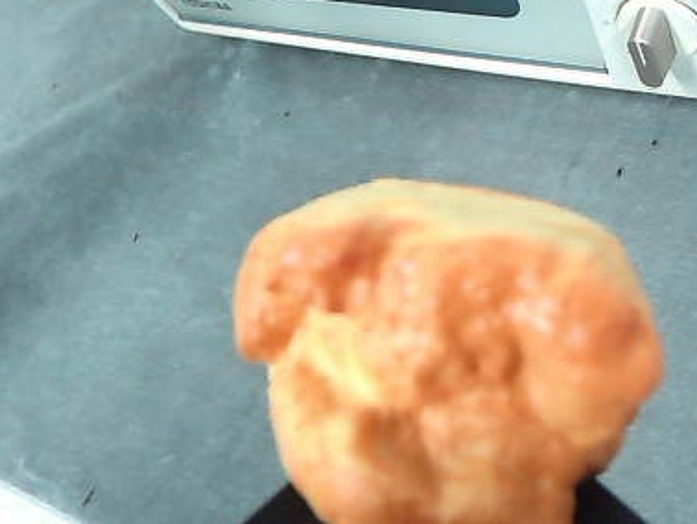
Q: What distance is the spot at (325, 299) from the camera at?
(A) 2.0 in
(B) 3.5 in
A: B
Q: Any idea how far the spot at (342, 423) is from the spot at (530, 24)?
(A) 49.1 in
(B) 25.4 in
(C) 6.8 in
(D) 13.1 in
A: D
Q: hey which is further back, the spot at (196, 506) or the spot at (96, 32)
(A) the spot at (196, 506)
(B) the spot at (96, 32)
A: B
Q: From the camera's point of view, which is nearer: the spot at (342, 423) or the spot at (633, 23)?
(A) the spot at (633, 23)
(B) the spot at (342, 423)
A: B
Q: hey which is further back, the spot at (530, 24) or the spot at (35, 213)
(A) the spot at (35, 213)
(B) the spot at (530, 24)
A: A
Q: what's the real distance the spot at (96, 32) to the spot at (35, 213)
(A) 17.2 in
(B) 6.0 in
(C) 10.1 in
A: B
